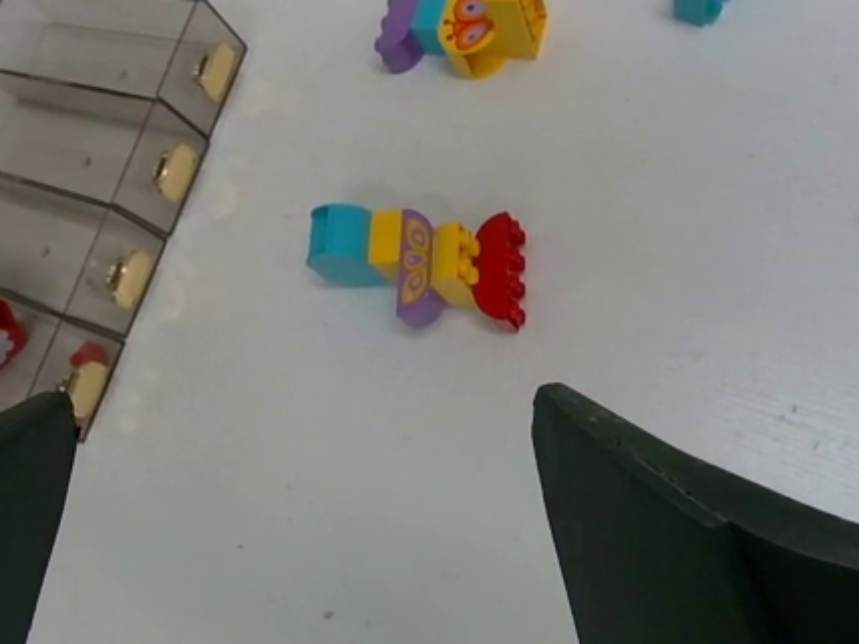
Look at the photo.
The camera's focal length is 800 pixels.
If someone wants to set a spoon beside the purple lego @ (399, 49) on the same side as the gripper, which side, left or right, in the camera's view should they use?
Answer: Left.
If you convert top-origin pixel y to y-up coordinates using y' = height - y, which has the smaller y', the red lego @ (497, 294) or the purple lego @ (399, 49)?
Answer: The red lego.
